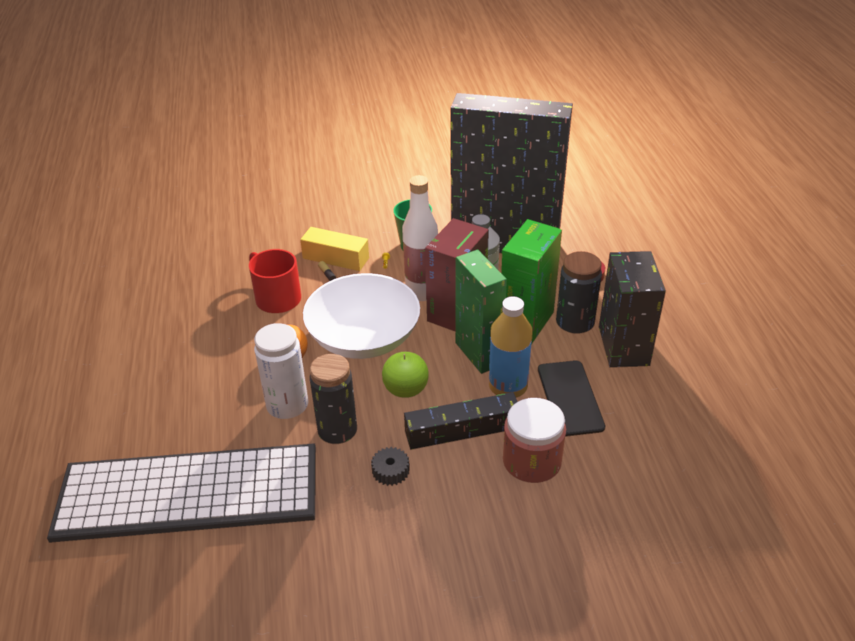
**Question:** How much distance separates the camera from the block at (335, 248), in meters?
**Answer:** 1.60 meters

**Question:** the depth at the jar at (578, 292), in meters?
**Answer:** 1.41 meters

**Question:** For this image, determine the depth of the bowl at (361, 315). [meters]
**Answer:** 1.52 meters

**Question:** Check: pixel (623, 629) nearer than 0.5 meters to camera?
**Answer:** No

